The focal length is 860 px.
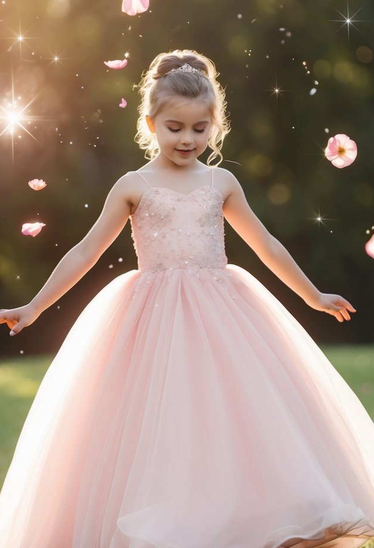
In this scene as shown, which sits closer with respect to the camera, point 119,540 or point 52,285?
point 119,540

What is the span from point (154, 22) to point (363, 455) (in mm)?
8696

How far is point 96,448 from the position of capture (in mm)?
2924

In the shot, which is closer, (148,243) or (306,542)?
(306,542)

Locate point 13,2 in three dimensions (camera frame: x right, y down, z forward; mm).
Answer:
(-2139, -3354, 10571)

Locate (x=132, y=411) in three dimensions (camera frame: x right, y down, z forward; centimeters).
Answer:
(-18, 46, 291)

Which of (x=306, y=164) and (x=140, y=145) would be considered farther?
(x=306, y=164)

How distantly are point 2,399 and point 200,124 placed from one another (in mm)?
6025

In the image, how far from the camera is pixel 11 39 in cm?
1043

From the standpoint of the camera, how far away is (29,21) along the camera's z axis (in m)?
10.4

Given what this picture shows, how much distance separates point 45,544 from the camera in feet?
9.72

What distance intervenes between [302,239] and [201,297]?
9968 millimetres

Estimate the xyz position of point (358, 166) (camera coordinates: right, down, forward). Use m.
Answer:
(2.62, -1.64, 13.18)

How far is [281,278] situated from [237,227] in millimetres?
284

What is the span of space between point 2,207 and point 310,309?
4694 mm

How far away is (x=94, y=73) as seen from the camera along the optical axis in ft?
36.6

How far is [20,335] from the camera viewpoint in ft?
39.2

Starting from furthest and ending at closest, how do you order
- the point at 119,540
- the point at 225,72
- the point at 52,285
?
1. the point at 225,72
2. the point at 52,285
3. the point at 119,540

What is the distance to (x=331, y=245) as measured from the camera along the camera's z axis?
12.9m

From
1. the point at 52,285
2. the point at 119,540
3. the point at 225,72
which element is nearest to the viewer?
the point at 119,540

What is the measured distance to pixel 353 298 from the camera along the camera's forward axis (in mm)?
13130

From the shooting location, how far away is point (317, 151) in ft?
42.6

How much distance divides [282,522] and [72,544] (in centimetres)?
70
